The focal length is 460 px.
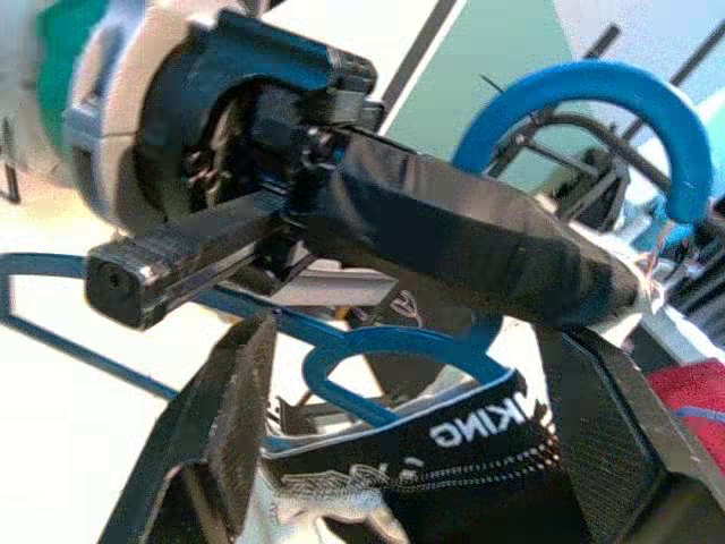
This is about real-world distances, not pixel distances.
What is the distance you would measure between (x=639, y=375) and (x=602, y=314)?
0.063 ft

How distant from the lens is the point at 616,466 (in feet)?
0.242

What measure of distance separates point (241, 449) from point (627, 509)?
0.064 meters

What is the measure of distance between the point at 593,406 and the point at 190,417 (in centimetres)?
7.1

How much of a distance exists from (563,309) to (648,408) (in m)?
0.027

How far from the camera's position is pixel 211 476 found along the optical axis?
6.8cm

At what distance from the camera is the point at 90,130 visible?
3.94 inches

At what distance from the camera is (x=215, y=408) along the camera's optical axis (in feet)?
0.244

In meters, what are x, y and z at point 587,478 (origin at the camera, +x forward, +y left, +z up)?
(0.083, -0.041, -0.039)

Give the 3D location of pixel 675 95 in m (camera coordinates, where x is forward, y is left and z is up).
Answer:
(0.090, -0.062, 0.034)

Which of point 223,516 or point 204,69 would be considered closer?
point 223,516

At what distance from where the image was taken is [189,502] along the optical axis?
6.7 cm

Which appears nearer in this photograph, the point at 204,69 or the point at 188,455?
the point at 188,455

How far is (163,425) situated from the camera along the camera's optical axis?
0.073m

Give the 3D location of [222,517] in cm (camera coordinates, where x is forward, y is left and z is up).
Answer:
(7.3, 2.3, -4.1)

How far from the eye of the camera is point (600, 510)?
0.078 m

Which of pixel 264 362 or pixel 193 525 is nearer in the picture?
pixel 193 525

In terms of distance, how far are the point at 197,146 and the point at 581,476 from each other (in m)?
0.105

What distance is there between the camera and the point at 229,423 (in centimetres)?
7.6

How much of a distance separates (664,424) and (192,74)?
0.375 ft

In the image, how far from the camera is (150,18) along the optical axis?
0.096 meters
